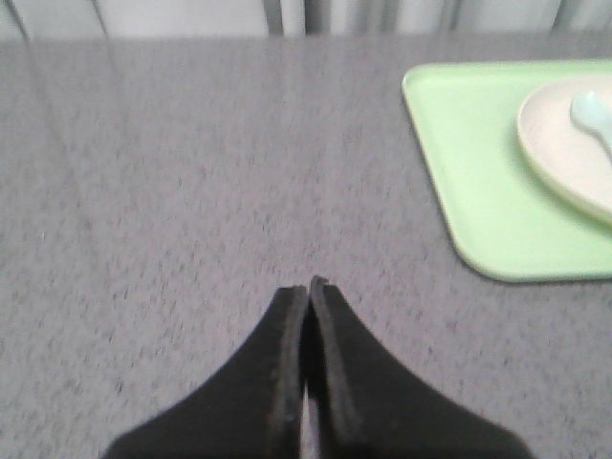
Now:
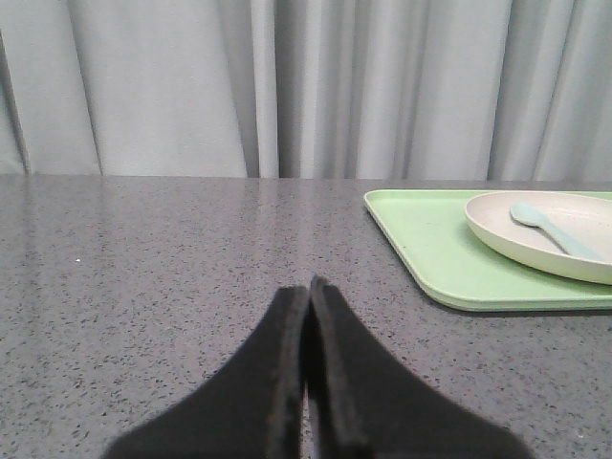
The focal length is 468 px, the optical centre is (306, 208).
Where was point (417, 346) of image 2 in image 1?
[444, 332]
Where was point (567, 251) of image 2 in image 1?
out of view
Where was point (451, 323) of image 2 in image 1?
[481, 295]
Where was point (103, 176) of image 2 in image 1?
[109, 41]
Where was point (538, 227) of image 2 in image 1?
[599, 134]
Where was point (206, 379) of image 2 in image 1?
hidden
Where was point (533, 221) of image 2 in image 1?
[594, 125]
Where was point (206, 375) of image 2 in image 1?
hidden
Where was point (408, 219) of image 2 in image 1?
[451, 118]
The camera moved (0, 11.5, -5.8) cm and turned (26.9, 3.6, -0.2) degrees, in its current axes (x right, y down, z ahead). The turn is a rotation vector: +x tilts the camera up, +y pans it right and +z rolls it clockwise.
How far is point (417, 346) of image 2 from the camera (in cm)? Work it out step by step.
In image 1: (444, 332)
Lens distortion: small
With the camera's turn undone = (444, 332) rotated by (-26.9, -3.6, 0.2) degrees = (446, 620)
Parallax in y = 620 - 346 = 274 px
Pixels from centre = 620 - 208 = 412 px
Depth = (focal length * move down - pixels from centre * move ahead) / parallax = (468 * 11.5 - 412 * (-5.8)) / 274 = (5382 - (-2389.6)) / 274 = 7771.6 / 274 = 28.4 cm
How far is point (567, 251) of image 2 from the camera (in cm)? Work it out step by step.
In image 1: out of view, so can't triangulate
Depth ≈ 41.3 cm
